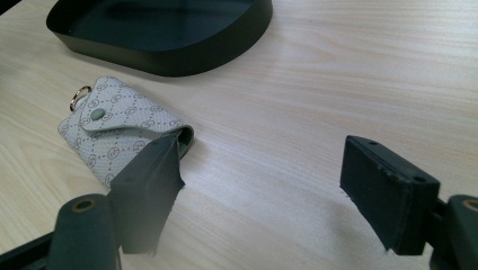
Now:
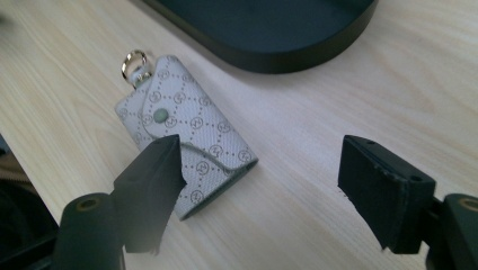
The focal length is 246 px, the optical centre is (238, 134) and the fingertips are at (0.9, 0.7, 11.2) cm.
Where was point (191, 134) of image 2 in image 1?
[125, 119]
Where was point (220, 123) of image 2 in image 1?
[153, 106]
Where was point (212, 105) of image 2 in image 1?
[146, 98]
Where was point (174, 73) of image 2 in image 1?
[111, 85]
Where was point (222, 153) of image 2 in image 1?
[154, 124]
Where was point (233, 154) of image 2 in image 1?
[165, 123]
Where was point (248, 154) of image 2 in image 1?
[179, 122]
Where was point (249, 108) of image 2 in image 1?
[184, 100]
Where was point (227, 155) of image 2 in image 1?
[158, 124]
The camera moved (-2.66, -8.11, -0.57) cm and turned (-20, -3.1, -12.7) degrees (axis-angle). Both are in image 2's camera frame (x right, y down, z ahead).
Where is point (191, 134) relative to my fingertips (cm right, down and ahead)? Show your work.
Same point in image 1: (125, 119)
Lens distortion: small
With the camera's turn undone = (125, 119) rotated by (20, 3.1, 12.7) degrees = (146, 3)
Parallax in y = 3 − 134 = -131 px
Pixels from centre = 3 − 134 = -131 px
Depth = (focal length × move down − pixels from centre × move ahead) ÷ parallax = (246 × (-8.11) − (-131) × (-0.57)) ÷ (-131) = (-1995.06 − 74.67) ÷ (-131) = -2069.73 ÷ (-131) = 15.8 cm
Right of the camera = (x − centre x) × depth ÷ focal length = (191 − 238) × 15.8 ÷ 246 = -3.0 cm
Down from the camera = (y − centre y) × depth ÷ focal length = (134 − 134) × 15.8 ÷ 246 = 0.0 cm
From the fingertips = (right, down, depth) − fingertips = (-3.0, 0.0, 15.8) − (0.9, 0.7, 11.2) = (-3.9, -0.7, 4.6) cm
Between the fingers? no
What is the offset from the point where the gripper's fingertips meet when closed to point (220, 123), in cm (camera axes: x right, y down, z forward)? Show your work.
Same point in image 1: (153, 106)
Lens distortion: small
With the camera's turn undone = (153, 106) rotated by (20, 3.1, 12.7) degrees = (177, -6)
Parallax in y = -6 − 123 = -129 px
Pixels from centre = -6 − 134 = -140 px
Depth = (focal length × move down − pixels from centre × move ahead) ÷ parallax = (246 × (-8.11) − (-140) × (-0.57)) ÷ (-129) = (-1995.06 − 79.8) ÷ (-129) = -2074.86 ÷ (-129) = 16.1 cm
Right of the camera = (x − centre x) × depth ÷ focal length = (220 − 238) × 16.1 ÷ 246 = -1.2 cm
Down from the camera = (y − centre y) × depth ÷ focal length = (123 − 134) × 16.1 ÷ 246 = -0.7 cm
From the fingertips = (right, down, depth) − fingertips = (-1.2, -0.7, 16.1) − (0.9, 0.7, 11.2) = (-2.1, -1.4, 4.9) cm
Between the fingers? no
